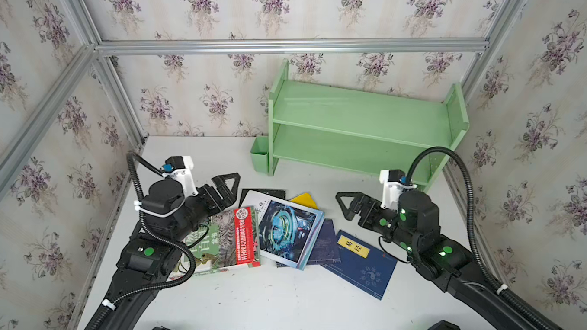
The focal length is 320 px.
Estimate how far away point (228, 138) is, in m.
1.248
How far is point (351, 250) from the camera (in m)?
0.926
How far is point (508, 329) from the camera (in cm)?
47.1
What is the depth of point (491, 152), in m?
1.018
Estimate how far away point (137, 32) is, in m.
1.002
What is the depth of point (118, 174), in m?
1.126
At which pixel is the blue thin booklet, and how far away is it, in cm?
(370, 269), 89.2 cm
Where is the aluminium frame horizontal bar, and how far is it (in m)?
(229, 46), 1.018 m
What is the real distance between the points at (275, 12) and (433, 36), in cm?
50.6
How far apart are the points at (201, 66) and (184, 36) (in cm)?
11.1
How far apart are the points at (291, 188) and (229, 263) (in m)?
0.336
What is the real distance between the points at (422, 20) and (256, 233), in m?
0.816
